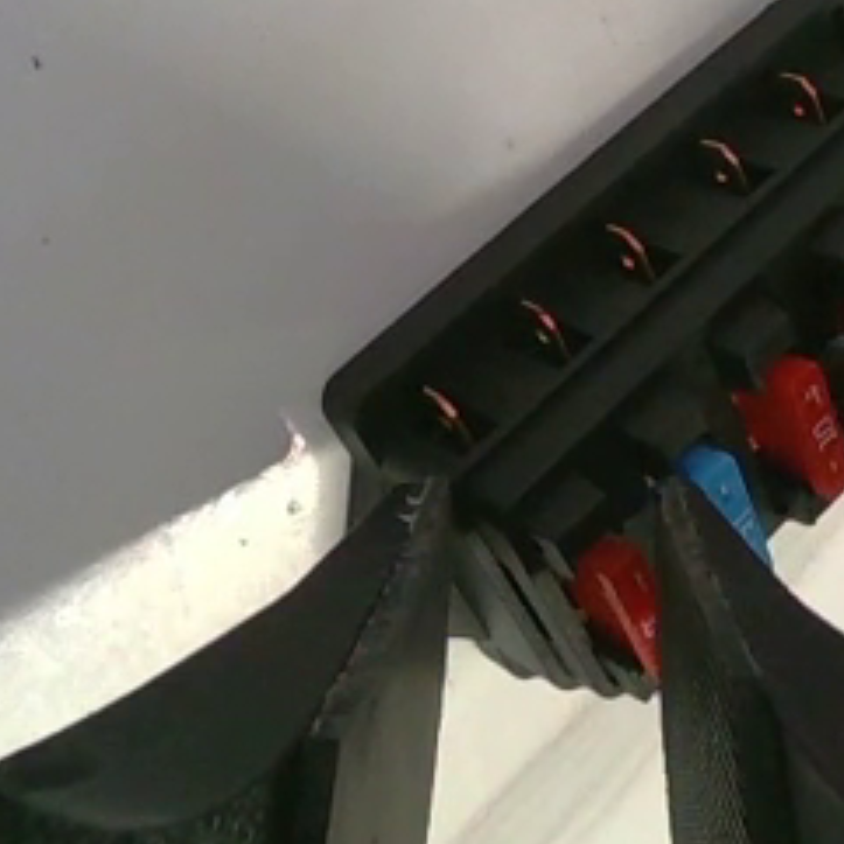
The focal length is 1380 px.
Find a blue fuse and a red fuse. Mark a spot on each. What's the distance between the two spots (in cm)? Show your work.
Blue fuse: pixel (709, 467), depth ~ 14.4 cm
Red fuse: pixel (796, 429), depth ~ 15.1 cm
Offset across the image ~ 1.1 cm
Depth offset = 15.1 - 14.4 = 0.7 cm
Distance = sqrt(offset across the image**2 + depth offset**2) = sqrt(1.1**2 + 0.7**2) = 1.3 cm
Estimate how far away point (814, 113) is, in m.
0.168
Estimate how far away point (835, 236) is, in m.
0.159
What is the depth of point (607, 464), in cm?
14.5
